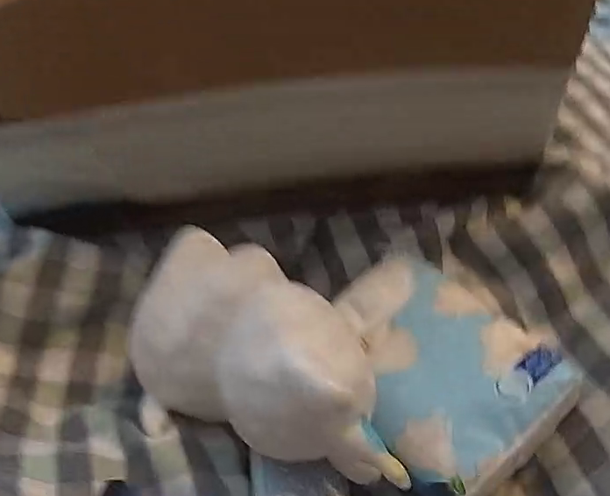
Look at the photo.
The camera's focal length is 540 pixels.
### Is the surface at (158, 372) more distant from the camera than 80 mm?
yes

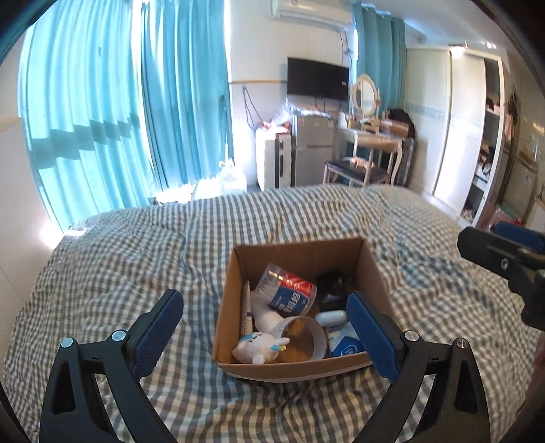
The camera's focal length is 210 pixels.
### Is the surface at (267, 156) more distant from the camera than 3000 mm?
no

